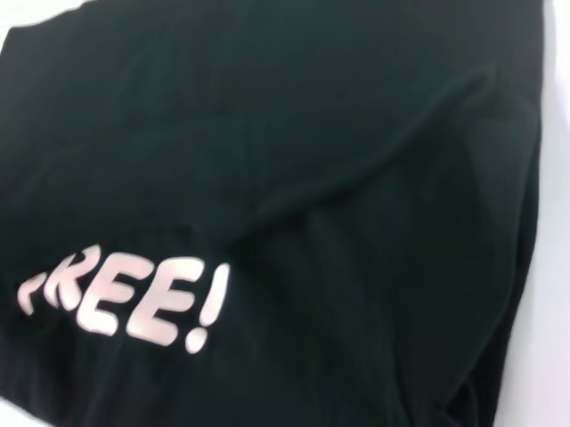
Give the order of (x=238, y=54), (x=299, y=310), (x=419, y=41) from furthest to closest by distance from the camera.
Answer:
(x=238, y=54), (x=419, y=41), (x=299, y=310)

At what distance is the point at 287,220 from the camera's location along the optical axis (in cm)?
30.6

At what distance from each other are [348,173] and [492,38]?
0.376ft

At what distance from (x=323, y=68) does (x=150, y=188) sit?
13.9 centimetres

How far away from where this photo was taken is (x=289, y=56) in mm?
375

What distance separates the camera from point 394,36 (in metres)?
0.342

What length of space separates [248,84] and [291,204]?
0.118 m

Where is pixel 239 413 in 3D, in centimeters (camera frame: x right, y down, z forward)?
(-2.5, 9.6, 26.2)

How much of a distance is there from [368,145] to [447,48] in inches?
3.02

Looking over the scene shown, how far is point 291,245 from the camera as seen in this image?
29.9 cm

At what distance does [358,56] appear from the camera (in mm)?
349

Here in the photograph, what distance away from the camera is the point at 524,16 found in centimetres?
31.2

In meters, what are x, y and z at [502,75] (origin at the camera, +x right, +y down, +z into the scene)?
(0.119, -0.079, 0.306)

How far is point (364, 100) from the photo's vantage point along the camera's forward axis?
0.333 metres

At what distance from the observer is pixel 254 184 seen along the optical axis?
329 mm

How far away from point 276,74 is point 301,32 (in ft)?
0.117

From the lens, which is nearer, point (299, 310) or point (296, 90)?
point (299, 310)

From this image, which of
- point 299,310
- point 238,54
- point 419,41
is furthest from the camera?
point 238,54

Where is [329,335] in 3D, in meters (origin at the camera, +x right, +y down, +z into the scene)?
(0.019, 0.060, 0.268)

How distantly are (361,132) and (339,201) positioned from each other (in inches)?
1.90

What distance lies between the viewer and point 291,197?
0.305 meters

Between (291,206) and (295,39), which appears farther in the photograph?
(295,39)

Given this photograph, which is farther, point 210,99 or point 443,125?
point 210,99
